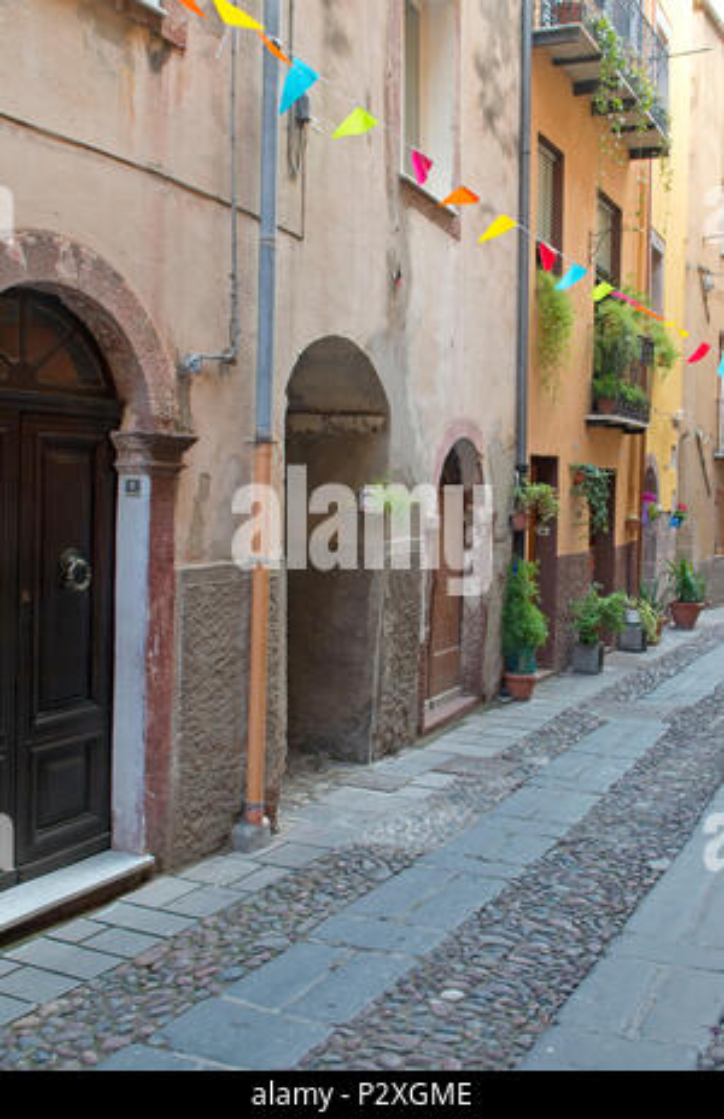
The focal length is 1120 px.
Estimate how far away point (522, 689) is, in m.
10.195
